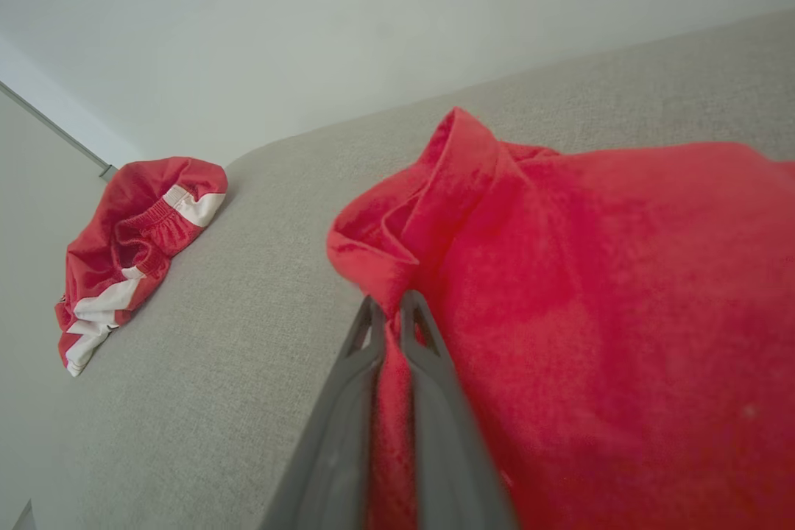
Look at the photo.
[INFO] measured depth of the garment at <107, 266>: 36 cm
[INFO] est. length of the garment at <107, 266>: 22 cm
